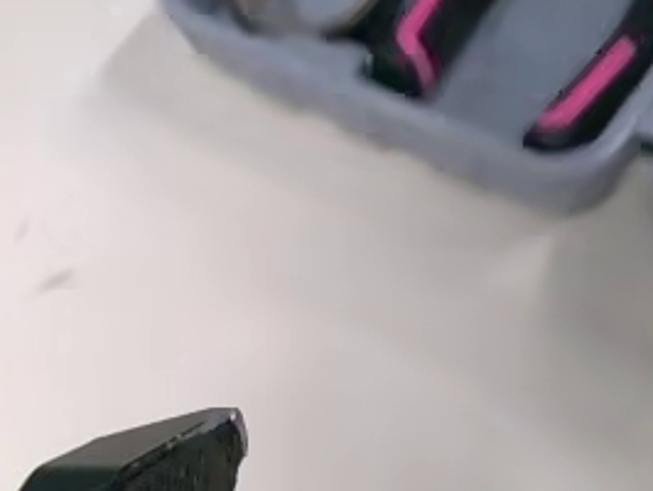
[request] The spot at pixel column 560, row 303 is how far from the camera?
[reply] 0.193 meters.
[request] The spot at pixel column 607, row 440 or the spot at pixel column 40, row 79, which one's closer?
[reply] The spot at pixel column 607, row 440.
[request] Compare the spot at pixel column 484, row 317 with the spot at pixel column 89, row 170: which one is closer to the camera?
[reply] The spot at pixel column 484, row 317.
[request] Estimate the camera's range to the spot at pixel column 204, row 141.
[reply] 0.240 meters.
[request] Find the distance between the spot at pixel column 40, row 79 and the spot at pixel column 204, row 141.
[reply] 0.054 meters.
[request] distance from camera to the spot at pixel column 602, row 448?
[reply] 0.175 meters.
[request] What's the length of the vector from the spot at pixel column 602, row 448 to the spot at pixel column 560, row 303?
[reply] 0.032 meters.
